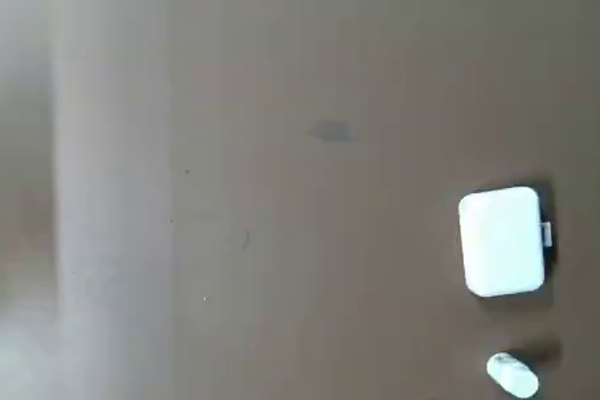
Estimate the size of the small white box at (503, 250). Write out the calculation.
Actual size ≈ 10.7 cm
Endpoints: (497, 190), (508, 294)
Size in pixels = √((508 − 497)² + (294 − 190)²) = 105 px
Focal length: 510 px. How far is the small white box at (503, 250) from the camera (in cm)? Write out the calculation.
Distance from the camera = focal length × actual size ÷ size in pixels = 510 × 10.7 ÷ 105 = 52.0 cm
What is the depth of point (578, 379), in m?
0.570
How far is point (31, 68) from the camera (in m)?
0.549
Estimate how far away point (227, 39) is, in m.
0.535
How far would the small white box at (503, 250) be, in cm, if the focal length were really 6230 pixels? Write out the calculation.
Distance from the camera = focal length × actual size ÷ size in pixels = 6230 × 10.7 ÷ 105 = 634.9 cm
